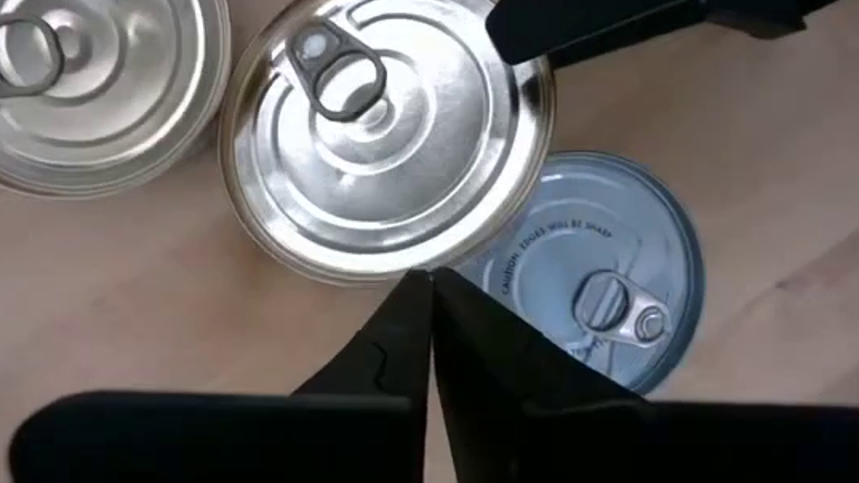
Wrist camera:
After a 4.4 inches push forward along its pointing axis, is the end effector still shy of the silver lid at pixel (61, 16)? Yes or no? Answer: no
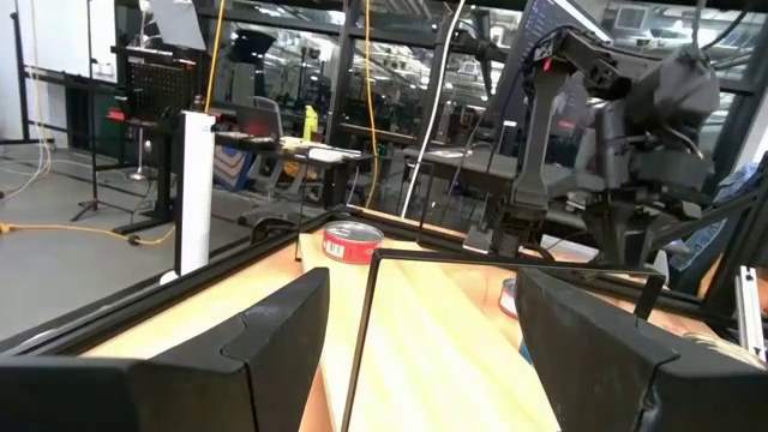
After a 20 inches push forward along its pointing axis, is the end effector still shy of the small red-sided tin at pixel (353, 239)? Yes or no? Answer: no
